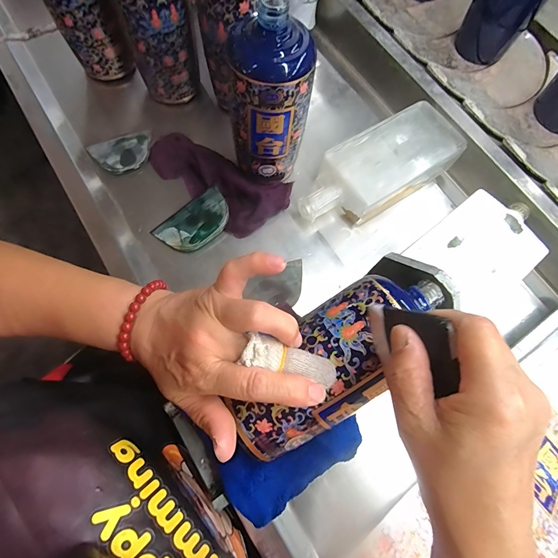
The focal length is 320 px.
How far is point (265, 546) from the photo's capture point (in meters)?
0.30

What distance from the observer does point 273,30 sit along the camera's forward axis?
0.27m

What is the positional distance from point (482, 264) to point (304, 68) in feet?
0.90

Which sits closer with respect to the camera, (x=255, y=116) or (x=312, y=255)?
(x=255, y=116)

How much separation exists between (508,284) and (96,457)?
1.356ft

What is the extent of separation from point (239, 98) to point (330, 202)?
15.2 cm

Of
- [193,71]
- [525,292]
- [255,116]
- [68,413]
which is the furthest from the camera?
[193,71]

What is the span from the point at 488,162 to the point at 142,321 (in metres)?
0.45

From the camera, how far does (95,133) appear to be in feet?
1.59

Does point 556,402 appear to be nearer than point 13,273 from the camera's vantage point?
No

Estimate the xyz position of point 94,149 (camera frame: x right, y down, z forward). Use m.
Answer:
(-0.238, -0.168, 0.419)

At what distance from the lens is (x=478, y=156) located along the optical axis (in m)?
0.42

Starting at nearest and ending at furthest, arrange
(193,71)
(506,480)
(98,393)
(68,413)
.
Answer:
(506,480) → (68,413) → (98,393) → (193,71)

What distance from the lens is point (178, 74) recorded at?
16.26 inches

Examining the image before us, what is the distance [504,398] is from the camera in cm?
14.9

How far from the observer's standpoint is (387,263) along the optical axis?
300 mm

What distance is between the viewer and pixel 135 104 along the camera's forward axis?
472 millimetres

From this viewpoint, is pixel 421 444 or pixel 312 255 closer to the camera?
pixel 421 444

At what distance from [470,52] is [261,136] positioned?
15.05 inches

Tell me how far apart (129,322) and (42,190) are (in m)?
1.12

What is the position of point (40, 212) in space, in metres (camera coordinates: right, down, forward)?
(-0.819, -0.229, 1.117)

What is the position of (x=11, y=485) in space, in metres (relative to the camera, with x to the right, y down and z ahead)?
(-0.147, 0.113, 0.179)

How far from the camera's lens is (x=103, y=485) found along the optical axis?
215 millimetres
